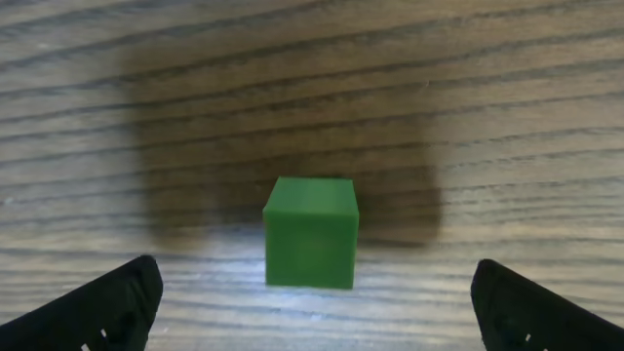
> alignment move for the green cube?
0.0 inches to the left, 0.7 inches up
